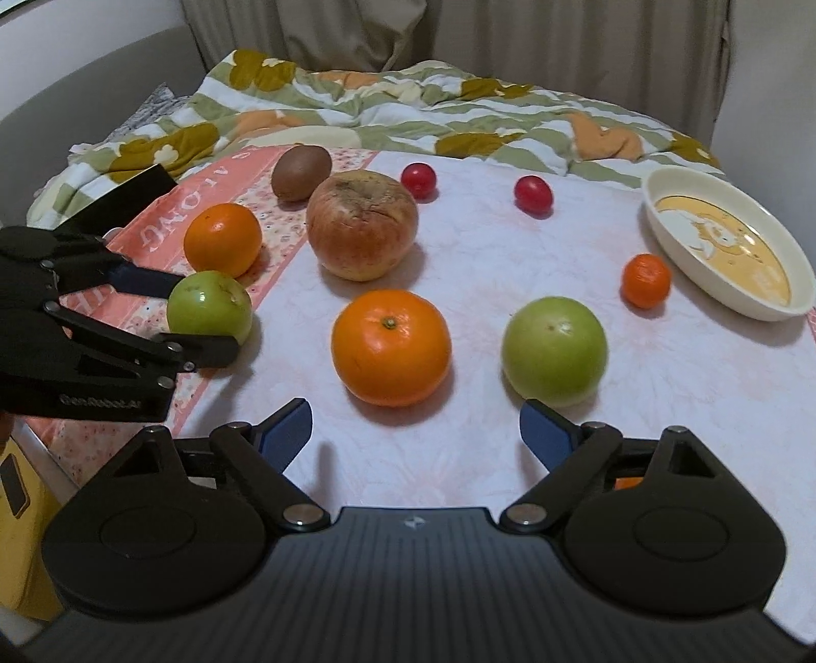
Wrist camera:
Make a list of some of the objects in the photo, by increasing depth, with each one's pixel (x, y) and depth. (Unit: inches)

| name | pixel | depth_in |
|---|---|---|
| orange fruit | [390, 348] | 6.5 |
| orange fruit | [646, 281] | 8.3 |
| orange fruit | [226, 238] | 9.0 |
| small red fruit | [533, 195] | 11.2 |
| small red fruit | [419, 179] | 11.7 |
| brown kiwi | [298, 172] | 11.8 |
| green patterned blanket | [249, 98] | 36.1 |
| grey curtain | [667, 60] | 36.6 |

